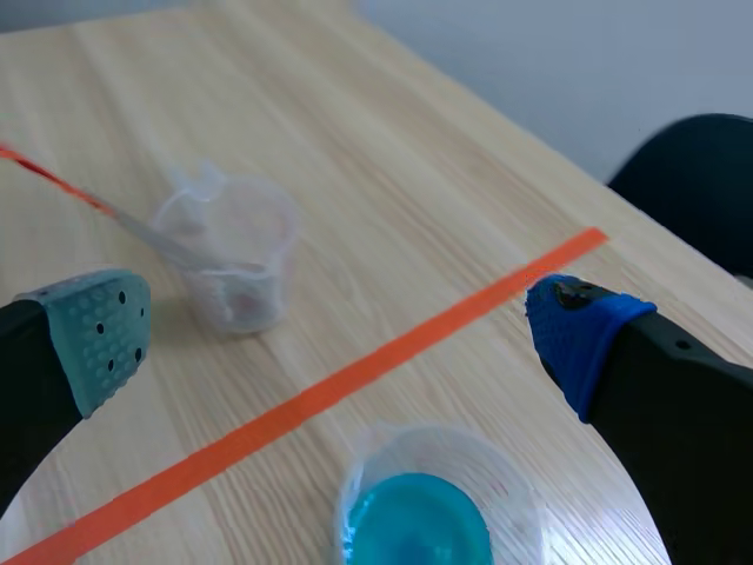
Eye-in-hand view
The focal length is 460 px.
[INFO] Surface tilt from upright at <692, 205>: 22 degrees
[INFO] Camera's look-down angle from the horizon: 52 degrees
